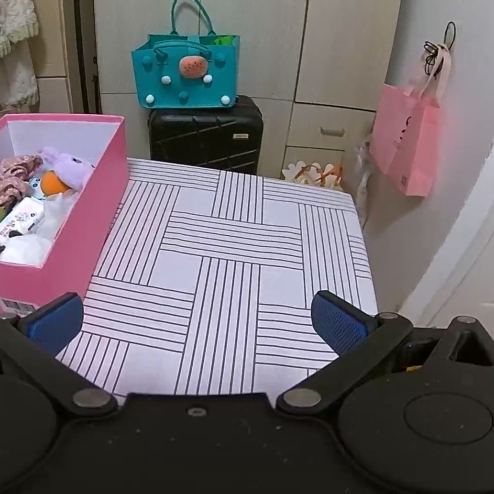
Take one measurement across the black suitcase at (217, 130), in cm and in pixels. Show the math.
Actual size ~ 34.7 cm
Edge pixels: (147, 120), (262, 137)
Size in the image = sqrt((262 - 147)**2 + (137 - 120)**2) = 116 px
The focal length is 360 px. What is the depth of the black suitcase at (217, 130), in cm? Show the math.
Distance from the camera = focal length * actual size / size in the image = 360 * 34.7 / 116 = 107.7 cm
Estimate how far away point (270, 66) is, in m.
1.105
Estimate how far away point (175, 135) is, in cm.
103.5
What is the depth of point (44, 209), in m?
0.410
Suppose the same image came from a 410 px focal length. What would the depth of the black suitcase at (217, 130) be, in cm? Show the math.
Distance from the camera = focal length * actual size / size in the image = 410 * 34.7 / 116 = 122.6 cm
